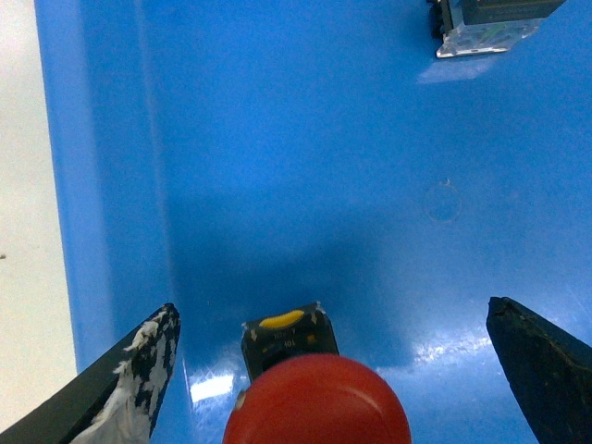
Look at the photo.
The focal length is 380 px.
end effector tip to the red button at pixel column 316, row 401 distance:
0.032 meters
